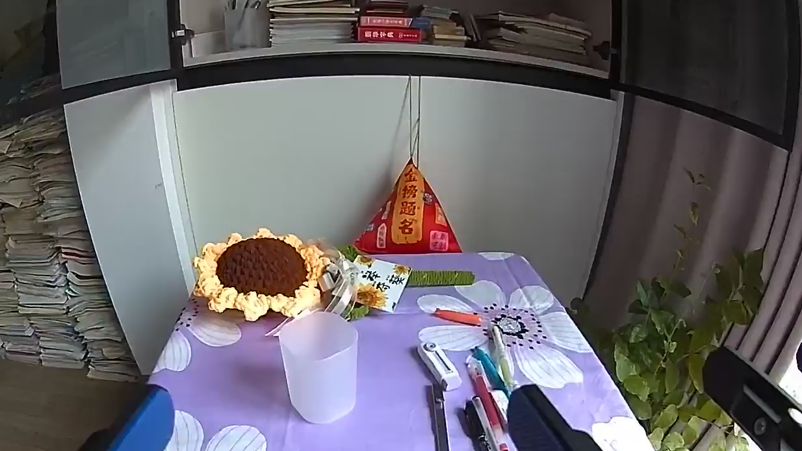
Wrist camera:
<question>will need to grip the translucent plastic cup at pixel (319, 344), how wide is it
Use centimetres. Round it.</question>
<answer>7</answer>
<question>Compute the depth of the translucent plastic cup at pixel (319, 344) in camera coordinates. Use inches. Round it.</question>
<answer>16</answer>
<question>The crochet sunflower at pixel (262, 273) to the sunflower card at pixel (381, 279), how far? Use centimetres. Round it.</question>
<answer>17</answer>
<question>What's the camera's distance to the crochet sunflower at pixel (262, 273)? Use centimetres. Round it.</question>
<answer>54</answer>
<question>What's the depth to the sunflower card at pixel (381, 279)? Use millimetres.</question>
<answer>588</answer>
